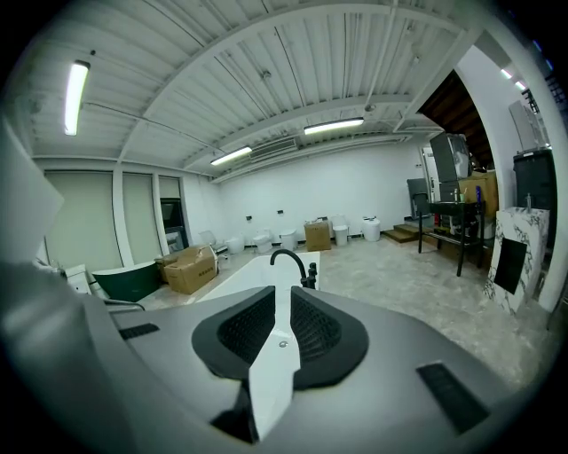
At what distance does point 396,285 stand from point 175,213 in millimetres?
4777

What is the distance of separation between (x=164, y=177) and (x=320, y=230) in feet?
13.927

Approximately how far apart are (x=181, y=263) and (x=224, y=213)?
118.24 inches

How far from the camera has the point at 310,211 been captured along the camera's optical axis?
3.726 metres

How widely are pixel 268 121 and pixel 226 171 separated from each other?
112.07 inches

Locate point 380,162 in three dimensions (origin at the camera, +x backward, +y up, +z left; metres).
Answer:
(-2.971, 1.718, -2.564)

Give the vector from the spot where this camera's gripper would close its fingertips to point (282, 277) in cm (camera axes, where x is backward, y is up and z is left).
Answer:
(-119.2, -45.7, 1.6)

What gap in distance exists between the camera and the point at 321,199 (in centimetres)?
358.4

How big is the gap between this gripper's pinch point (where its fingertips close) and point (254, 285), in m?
1.265

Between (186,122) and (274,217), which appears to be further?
(274,217)

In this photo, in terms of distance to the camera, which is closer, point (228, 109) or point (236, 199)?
point (228, 109)

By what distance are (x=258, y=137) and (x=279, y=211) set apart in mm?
2077

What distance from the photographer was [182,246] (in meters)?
3.257

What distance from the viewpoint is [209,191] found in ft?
13.428

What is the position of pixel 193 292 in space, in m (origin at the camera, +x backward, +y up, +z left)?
(-1.757, -1.039, 1.435)

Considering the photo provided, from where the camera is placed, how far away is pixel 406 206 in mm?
2909

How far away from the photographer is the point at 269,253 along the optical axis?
11.691ft

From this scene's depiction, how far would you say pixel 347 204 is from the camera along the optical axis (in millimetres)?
3402

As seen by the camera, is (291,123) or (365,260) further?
(291,123)

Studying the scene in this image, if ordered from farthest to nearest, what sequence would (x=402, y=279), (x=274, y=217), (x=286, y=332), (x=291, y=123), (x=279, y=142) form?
(x=274, y=217)
(x=279, y=142)
(x=291, y=123)
(x=402, y=279)
(x=286, y=332)

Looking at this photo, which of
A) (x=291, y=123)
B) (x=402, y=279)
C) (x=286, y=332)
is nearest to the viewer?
(x=286, y=332)

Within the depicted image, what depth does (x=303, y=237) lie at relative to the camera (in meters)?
3.874

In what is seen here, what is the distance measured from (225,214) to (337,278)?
4219 millimetres

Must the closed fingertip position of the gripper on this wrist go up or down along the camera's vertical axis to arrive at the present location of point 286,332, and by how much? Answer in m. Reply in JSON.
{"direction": "down", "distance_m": 0.748}

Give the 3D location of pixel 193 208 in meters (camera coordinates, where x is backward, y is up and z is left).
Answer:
(-3.466, 0.514, 2.654)

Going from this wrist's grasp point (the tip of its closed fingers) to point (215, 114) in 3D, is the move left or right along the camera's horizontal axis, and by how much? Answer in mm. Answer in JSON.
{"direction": "left", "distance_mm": 1165}

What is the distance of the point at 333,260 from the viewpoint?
2354mm
